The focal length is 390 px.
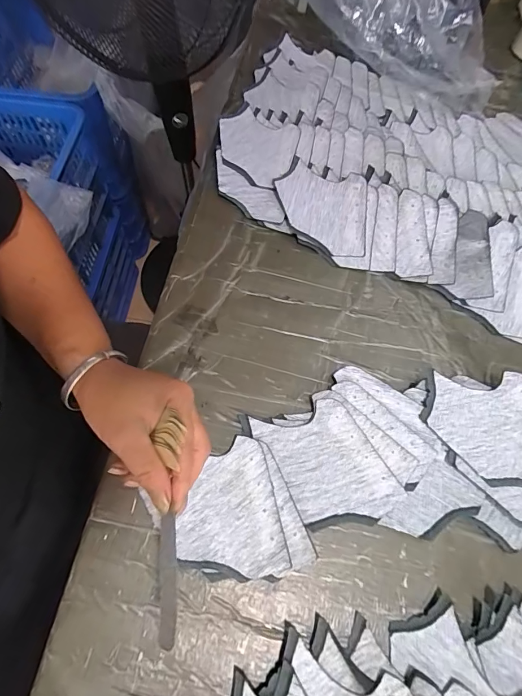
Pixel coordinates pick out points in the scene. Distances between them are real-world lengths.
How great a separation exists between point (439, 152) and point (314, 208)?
0.652ft

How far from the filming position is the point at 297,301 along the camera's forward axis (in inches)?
16.65

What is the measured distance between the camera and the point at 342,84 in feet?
1.757

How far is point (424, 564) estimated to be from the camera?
343mm

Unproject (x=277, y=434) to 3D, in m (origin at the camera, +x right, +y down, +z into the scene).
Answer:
(0.014, 0.076, 0.362)

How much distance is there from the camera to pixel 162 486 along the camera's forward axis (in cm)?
28.0

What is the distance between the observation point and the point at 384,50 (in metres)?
0.494

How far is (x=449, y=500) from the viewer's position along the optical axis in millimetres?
353

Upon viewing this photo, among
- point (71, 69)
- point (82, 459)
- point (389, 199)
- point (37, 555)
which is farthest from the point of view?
point (71, 69)

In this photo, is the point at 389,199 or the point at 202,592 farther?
the point at 389,199

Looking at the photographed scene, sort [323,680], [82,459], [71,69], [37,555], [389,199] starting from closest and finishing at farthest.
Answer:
[323,680] < [37,555] < [82,459] < [389,199] < [71,69]

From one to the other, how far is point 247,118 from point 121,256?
27.78 inches

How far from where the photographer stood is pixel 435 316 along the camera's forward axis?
0.431 meters

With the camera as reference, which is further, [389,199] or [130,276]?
[130,276]

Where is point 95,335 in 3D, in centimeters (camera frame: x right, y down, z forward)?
(-13.6, -1.1, 32.1)

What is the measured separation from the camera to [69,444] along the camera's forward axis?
379 mm

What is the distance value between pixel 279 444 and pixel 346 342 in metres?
0.126

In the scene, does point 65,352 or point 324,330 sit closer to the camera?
point 65,352

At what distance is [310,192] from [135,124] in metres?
0.574

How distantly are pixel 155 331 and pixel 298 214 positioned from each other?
215mm

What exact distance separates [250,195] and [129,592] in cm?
40.5

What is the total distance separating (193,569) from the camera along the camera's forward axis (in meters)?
0.319

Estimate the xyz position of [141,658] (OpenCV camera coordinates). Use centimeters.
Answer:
(-8.6, 21.9, 29.9)
